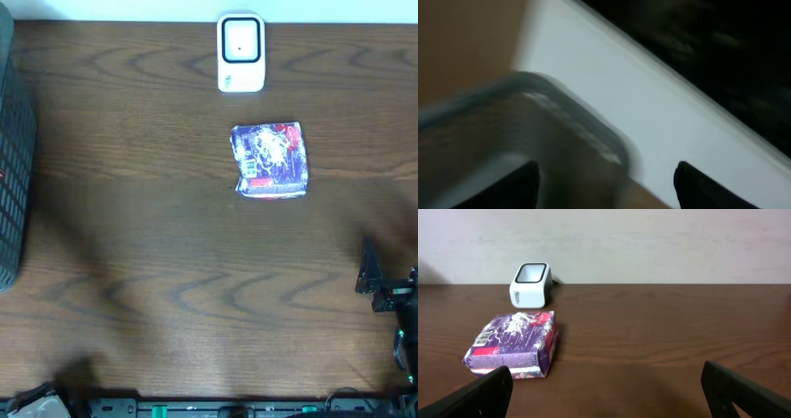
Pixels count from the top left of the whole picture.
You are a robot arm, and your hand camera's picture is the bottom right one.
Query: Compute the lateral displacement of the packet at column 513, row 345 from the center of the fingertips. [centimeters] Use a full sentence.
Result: The left-right offset of the packet at column 513, row 345 with respect to the end effector is 13.1 cm to the left.
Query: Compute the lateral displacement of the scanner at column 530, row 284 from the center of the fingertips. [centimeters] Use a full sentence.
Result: The left-right offset of the scanner at column 530, row 284 with respect to the end effector is 17.7 cm to the left.
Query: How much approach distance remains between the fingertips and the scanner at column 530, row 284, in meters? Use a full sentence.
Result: The approach depth from the fingertips to the scanner at column 530, row 284 is about 0.372 m.
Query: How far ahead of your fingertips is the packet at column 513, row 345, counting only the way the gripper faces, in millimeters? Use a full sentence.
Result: Counting only the direction the gripper points, the packet at column 513, row 345 is ahead of the jaw tips by 159 mm.
